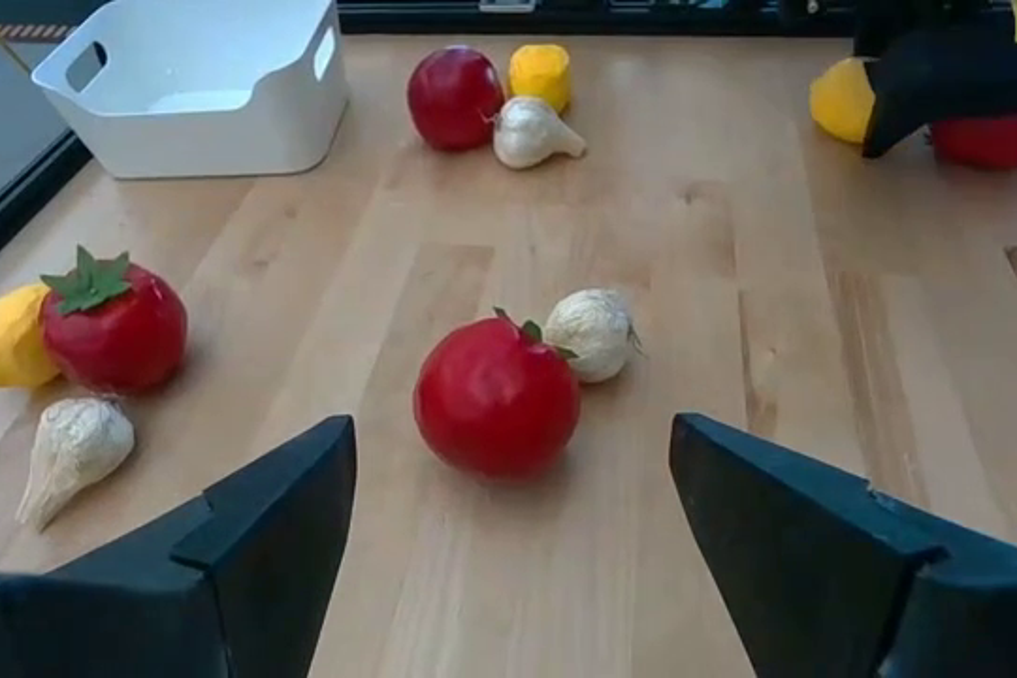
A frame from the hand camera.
Query: When adding a border on one side to centre the garlic bulb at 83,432, which side is left without a border, right or left?
Result: Right
Query: To check whether a tray fits between them, you run a ruler from the garlic bulb toward the red tomato at 456,93. Which way in the picture does it point, right or left?
Result: Right
Query: Switching sharp focus from the red tomato at 456,93 to the garlic bulb, should the focus distance move nearer or farther?
Result: Nearer
Query: If a flashlight at the yellow lemon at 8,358 were aimed straight at the red tomato at 456,93, which way across the photo would its beam point, left or right?
Result: Right
Query: If a flash went off at the camera, which object would its light reach first, the garlic bulb or the red tomato at 456,93?
Result: The garlic bulb
Query: If the yellow lemon were dragged vertically to the bottom of the photo, would the bottom-right quarter contain it?
Result: No
